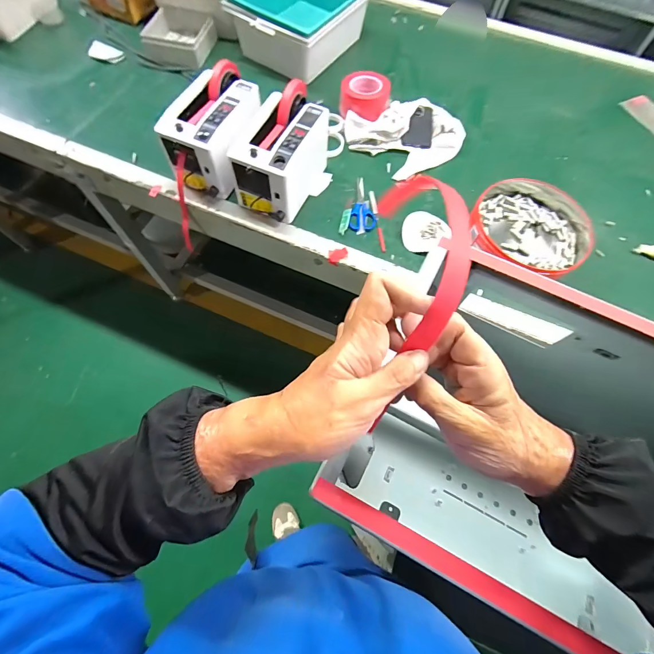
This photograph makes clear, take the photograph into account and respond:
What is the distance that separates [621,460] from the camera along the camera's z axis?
0.689ft

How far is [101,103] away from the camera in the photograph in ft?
2.87

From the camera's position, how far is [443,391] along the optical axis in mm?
214

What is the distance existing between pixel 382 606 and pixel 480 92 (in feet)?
3.95

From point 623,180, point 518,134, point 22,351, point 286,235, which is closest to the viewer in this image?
point 286,235

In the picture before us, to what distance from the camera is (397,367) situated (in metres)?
0.20

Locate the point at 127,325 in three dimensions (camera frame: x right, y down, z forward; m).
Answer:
(-0.950, -0.007, 1.589)

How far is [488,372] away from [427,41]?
48.27 inches

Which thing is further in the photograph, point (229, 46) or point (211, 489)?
point (229, 46)

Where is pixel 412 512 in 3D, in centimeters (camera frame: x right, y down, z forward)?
(14.1, 30.8, 55.3)

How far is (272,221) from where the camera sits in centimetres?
74.6

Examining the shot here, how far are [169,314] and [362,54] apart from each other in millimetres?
1341

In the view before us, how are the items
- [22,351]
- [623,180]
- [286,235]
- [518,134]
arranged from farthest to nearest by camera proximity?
[22,351] > [518,134] > [623,180] > [286,235]

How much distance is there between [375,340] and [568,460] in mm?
150

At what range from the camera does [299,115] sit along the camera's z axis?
27.25 inches

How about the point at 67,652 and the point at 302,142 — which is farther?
the point at 302,142

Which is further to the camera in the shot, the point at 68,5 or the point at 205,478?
the point at 68,5

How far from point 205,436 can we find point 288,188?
0.60 metres

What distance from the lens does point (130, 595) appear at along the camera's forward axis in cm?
22.0

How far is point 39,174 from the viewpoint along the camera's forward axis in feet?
5.27

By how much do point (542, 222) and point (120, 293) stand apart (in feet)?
5.48

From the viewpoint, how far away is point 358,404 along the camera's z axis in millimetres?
184

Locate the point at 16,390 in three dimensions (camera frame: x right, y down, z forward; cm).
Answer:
(-121.2, 24.7, 130.5)
